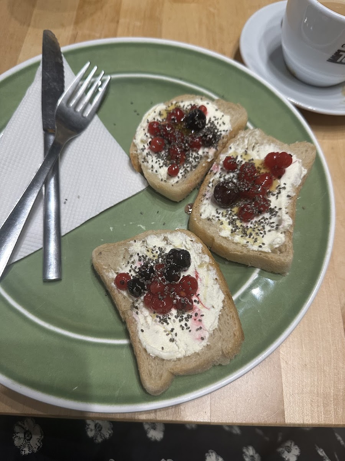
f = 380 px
**Question:** What is the length of the knife handle seen at <51, 219> at its widest or tallest, whichever is longer?
1. 1.4 cm
2. 2.8 cm
3. 11.1 cm
4. 5.6 cm
**Answer:** 3.

**Question:** Hey, how wide's the knife handle seen at <51, 219>?
1. 5.2 cm
2. 1.3 cm
3. 2.5 cm
**Answer:** 2.

**Question:** Can the hand, opened 5 cm, get around the cream cheese spread seen at <176, 322>?
1. No
2. Yes
**Answer:** 1.

**Question:** How far is the cream cheese spread seen at <176, 322> away from the table knife seen at <49, 131>?
1. 12.6 cm
2. 28.1 cm
3. 18.8 cm
4. 42.0 cm
**Answer:** 3.

**Question:** how big is the table knife lengthwise
1. 11.3 cm
2. 6.2 cm
3. 37.8 cm
4. 20.7 cm
**Answer:** 4.

**Question:** the slice of toast seen at <176, 320>, width
1. 5.8 cm
2. 3.2 cm
3. 18.7 cm
4. 10.4 cm
**Answer:** 4.

